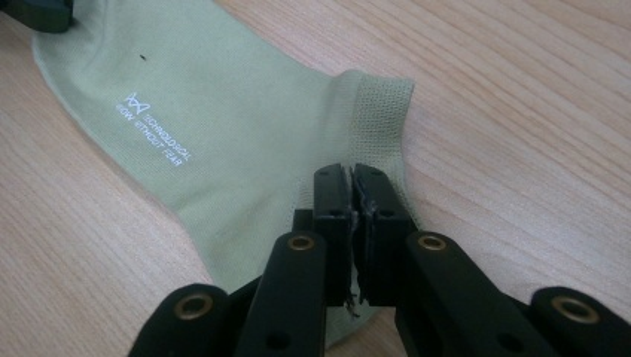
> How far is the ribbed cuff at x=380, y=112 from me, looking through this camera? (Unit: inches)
Its depth is about 4.6 in.
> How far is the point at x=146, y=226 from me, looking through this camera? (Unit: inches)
Its depth is about 4.6 in.
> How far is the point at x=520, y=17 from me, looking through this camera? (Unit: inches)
Its depth is about 5.3 in.
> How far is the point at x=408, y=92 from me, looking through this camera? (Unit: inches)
Its depth is about 4.6 in.
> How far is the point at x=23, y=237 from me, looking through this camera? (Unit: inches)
Its depth is about 4.7 in.
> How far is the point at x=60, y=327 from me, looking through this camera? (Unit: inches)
Its depth is about 4.2 in.
